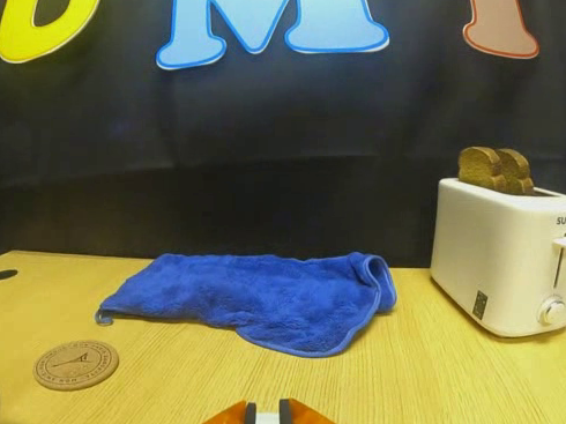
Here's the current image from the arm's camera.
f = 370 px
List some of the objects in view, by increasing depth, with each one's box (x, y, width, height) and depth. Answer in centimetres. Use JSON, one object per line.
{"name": "round wooden coaster", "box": [35, 341, 84, 49], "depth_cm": 31.7}
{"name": "blue towel", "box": [96, 253, 300, 104], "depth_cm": 41.4}

